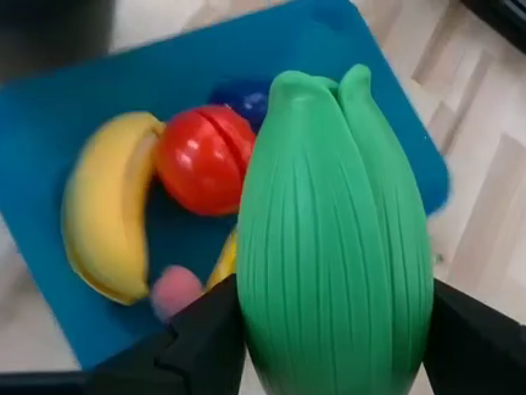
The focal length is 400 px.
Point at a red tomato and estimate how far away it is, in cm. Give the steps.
Pixel: (206, 160)
Edges: (188, 211), (214, 105)
Apparent size = sqrt((214 - 188)^2 + (211 - 105)^2) = 109 px
Actual size ≈ 5.3 cm
Distance = focal length * actual size / apparent size = 400 * 5.3 / 109 = 19.4 cm
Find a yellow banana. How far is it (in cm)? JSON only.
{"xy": [101, 220], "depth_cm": 17.8}
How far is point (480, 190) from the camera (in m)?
0.299
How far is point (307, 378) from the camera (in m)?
0.084
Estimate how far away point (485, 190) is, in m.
0.301
